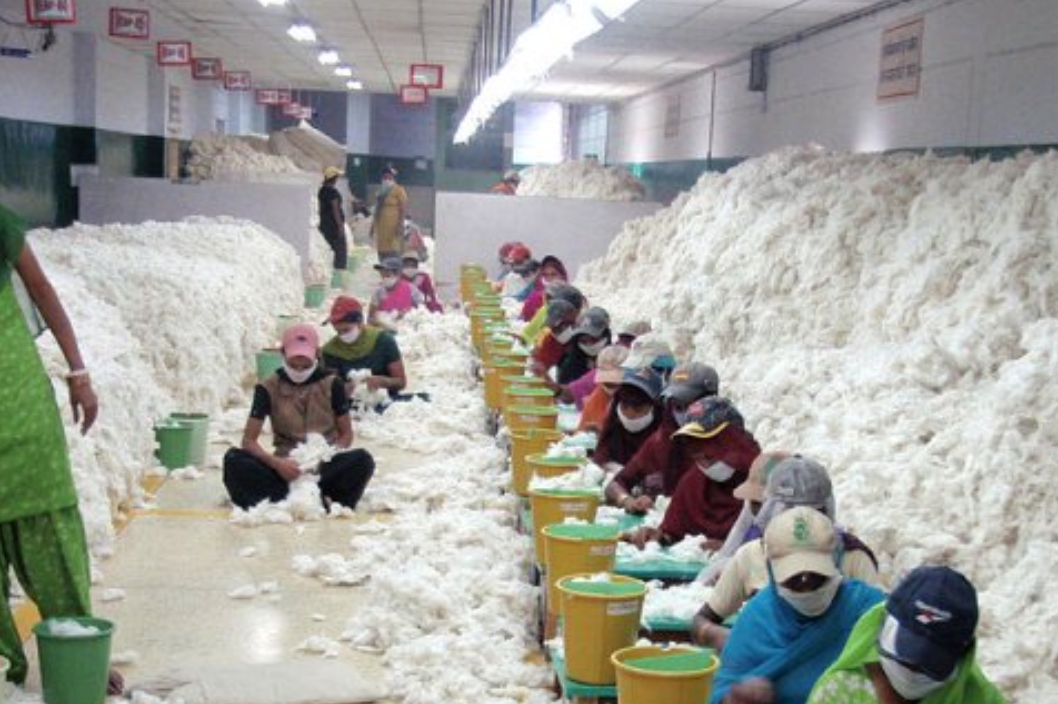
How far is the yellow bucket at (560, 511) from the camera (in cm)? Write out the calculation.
Edge pixels: (541, 487), (541, 568)
Actual span ≈ 32.5 cm
Apparent span = 568 − 487 = 81 px
Focal length ≈ 1410 px
Depth = focal length × actual span / apparent span = 1410 × 32.5 / 81 = 565.7 cm
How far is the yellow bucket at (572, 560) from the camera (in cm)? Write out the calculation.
Edge pixels: (554, 523), (554, 616)
Actual span ≈ 32.0 cm
Apparent span = 616 − 523 = 93 px
Depth = focal length × actual span / apparent span = 1410 × 32.0 / 93 = 485.2 cm
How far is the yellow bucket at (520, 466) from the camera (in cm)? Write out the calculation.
Edge pixels: (553, 429), (514, 493)
Actual span ≈ 38.2 cm
Apparent span = √((553 − 514)² + (493 − 429)²) = 75 px
Depth = focal length × actual span / apparent span = 1410 × 38.2 / 75 = 718.2 cm
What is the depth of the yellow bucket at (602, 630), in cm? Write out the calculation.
Edge pixels: (602, 574), (602, 686)
Actual span ≈ 32.3 cm
Apparent span = 686 − 574 = 112 px
Depth = focal length × actual span / apparent span = 1410 × 32.3 / 112 = 406.6 cm
